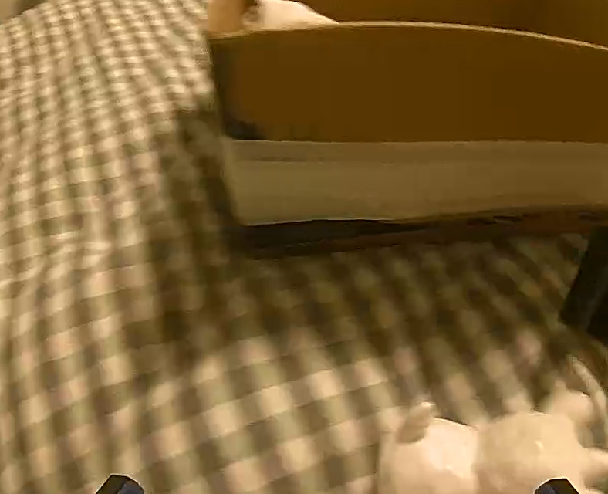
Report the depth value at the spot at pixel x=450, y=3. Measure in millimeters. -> The camera is 301 mm from the spot at pixel x=450, y=3.
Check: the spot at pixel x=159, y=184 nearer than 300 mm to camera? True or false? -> true
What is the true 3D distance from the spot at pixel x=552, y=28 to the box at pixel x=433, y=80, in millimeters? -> I get 208 mm.
